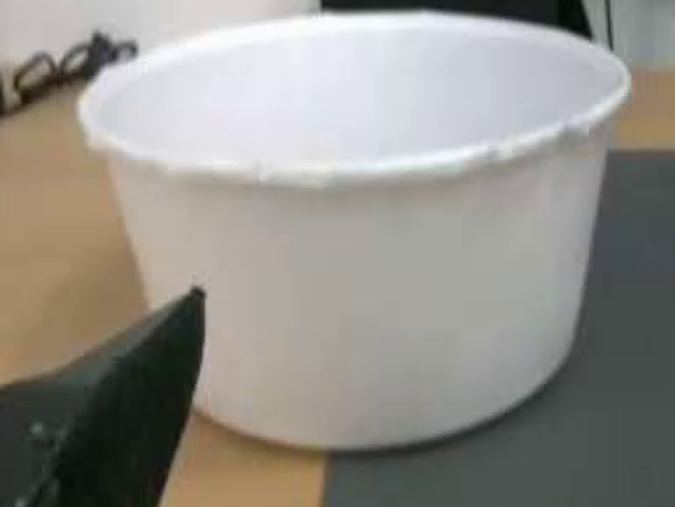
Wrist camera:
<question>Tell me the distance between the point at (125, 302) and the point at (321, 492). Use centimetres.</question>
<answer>17.9 cm</answer>
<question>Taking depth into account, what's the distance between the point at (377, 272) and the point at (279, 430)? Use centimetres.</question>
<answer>7.0 cm</answer>
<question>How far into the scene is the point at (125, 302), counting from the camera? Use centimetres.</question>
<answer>45.8 cm</answer>
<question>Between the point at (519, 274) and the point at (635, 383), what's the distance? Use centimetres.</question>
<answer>8.6 cm</answer>
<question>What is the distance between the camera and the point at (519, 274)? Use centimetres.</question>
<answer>31.0 cm</answer>
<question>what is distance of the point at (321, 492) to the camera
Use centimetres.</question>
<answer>31.8 cm</answer>
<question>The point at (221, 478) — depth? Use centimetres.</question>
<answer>33.0 cm</answer>
